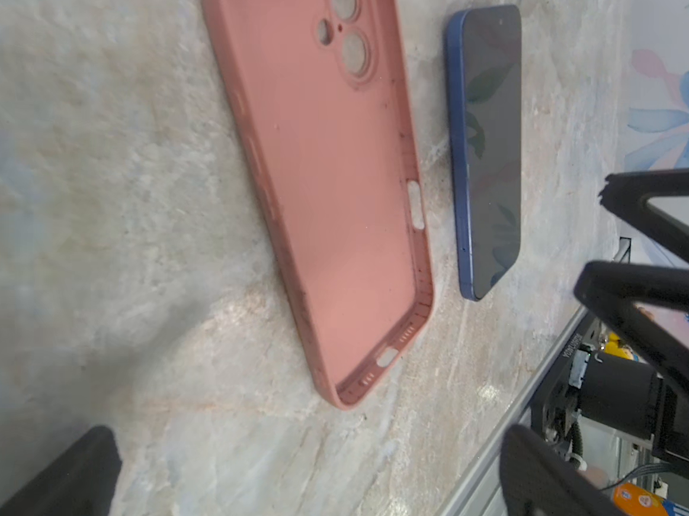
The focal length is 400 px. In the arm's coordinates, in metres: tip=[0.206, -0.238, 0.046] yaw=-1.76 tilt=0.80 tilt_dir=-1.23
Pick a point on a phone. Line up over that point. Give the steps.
Phone: pixel (489, 150)
Spot straight below the gripper: (220, 386)
Error right in the image ≈ 0.165 m
Error up in the image ≈ 0.074 m
Image right, in the arm's axes = (cos(yaw), sin(yaw)) = (cos(-1.76), sin(-1.76)) = (-0.188, -0.982)
Image up, in the arm's axes = (-sin(yaw), cos(yaw)) = (0.982, -0.188)
Move = error right · image right + error up · image up = 0.165 · (-0.188, -0.982) + 0.074 · (0.982, -0.188) = (0.042, -0.176) m
Goal = tip + move = (0.206, -0.238) + (0.042, -0.176) = (0.248, -0.414) m
Length of the move = √(0.042² + (-0.176)²) = 0.181 m
Lined up before moving (within 0.02 m)? 0.181 ≥ 0.02, so no
